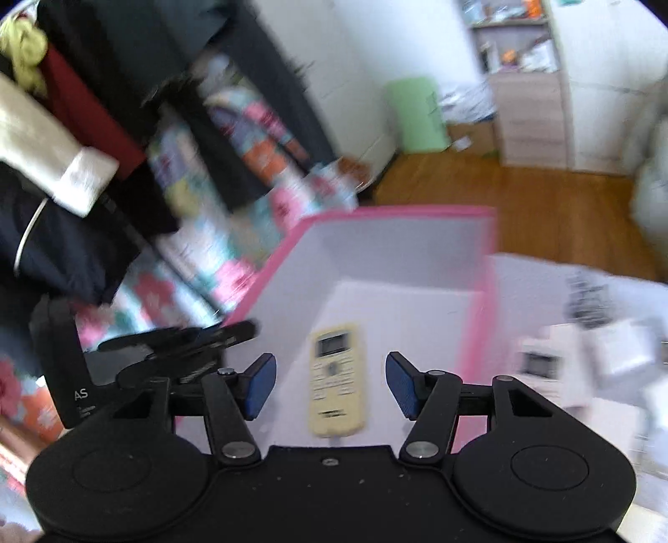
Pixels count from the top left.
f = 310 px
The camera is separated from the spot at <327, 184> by 114.1 cm.
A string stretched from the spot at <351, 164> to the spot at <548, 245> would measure 109.8 cm.
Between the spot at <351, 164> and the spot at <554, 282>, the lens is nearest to the spot at <554, 282>.
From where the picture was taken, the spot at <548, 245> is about 113.3 cm away.
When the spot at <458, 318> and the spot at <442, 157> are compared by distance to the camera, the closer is the spot at <458, 318>.
